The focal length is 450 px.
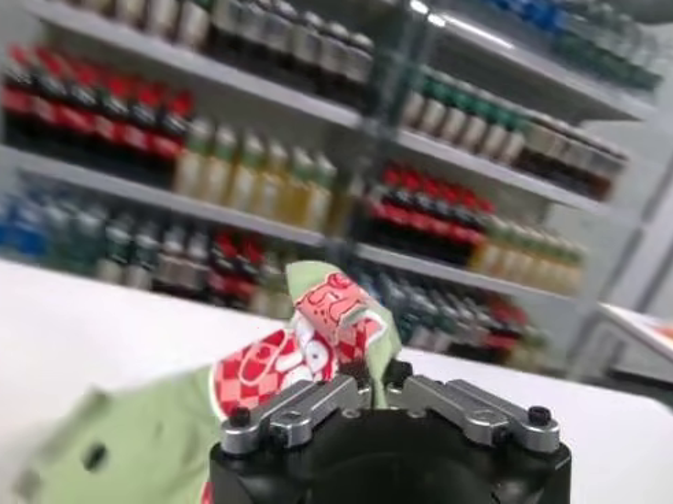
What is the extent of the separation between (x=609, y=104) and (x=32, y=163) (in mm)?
1735

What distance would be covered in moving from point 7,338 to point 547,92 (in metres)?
1.775

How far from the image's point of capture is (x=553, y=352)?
1667mm

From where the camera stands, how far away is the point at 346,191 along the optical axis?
1269 millimetres

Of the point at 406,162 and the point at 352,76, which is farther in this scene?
the point at 406,162

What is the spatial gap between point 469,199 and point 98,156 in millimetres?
1091

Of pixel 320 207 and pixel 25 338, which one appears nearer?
pixel 25 338

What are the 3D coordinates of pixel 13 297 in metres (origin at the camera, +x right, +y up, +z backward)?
(-0.350, -0.050, -0.493)

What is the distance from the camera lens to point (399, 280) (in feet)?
5.319

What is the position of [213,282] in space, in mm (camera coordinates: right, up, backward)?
(-363, -91, -1338)

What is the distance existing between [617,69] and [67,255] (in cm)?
178.4

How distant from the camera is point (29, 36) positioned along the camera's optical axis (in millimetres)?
1333

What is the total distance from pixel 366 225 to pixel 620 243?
92.2 centimetres

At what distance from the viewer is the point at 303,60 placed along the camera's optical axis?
4.001 feet

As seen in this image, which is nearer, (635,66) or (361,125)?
(361,125)

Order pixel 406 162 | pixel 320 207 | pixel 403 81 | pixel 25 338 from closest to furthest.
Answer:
pixel 25 338 < pixel 403 81 < pixel 320 207 < pixel 406 162

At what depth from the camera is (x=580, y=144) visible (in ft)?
4.817

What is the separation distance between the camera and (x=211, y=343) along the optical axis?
540mm

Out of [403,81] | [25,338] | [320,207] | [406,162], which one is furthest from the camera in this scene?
[406,162]

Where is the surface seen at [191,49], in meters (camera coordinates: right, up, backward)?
(-0.368, 0.513, -1.154)

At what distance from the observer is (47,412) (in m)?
0.376

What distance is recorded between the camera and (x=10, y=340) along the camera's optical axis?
0.436 m

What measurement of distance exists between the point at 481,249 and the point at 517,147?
352 millimetres
